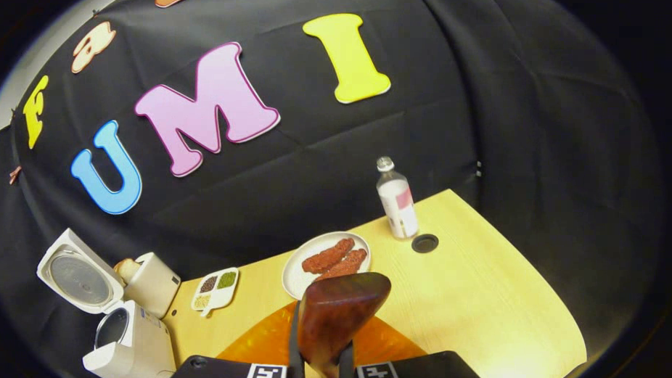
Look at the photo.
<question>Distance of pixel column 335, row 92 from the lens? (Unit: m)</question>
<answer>0.558 m</answer>
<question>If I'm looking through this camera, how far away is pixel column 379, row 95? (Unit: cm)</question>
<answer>57.9 cm</answer>
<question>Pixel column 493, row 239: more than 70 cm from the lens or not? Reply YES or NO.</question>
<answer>NO</answer>
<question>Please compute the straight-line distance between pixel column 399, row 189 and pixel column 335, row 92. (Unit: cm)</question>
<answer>34.1 cm</answer>
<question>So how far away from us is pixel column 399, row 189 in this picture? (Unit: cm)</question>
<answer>41.0 cm</answer>
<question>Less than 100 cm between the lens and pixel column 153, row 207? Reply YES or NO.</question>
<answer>YES</answer>
